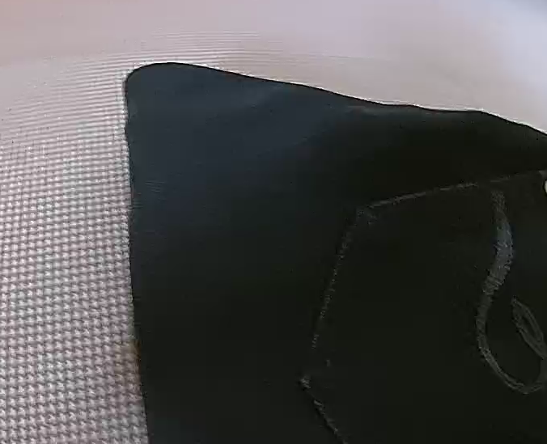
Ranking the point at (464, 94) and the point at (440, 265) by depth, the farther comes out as the point at (464, 94).
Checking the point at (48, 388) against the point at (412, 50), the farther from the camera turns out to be the point at (412, 50).
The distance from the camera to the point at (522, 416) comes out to 133 millimetres.
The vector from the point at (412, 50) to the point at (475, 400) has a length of 247 millimetres.
